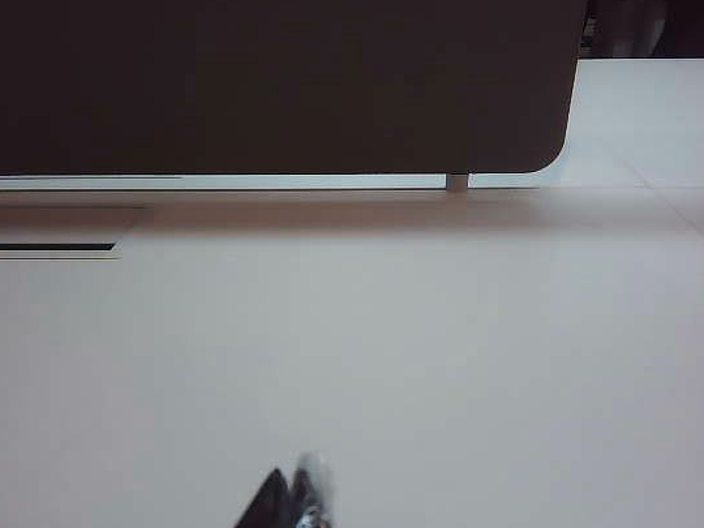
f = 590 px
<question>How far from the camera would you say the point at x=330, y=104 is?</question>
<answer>57.5 centimeters.</answer>
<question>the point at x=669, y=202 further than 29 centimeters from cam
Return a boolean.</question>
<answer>True</answer>
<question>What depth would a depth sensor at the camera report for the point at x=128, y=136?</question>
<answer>60.1 centimeters.</answer>
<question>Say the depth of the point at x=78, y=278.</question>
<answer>48.5 centimeters.</answer>
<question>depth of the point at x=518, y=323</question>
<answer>41.9 centimeters.</answer>
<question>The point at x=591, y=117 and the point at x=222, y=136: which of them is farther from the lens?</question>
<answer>The point at x=591, y=117.</answer>
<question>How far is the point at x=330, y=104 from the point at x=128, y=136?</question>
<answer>20.9 centimeters.</answer>
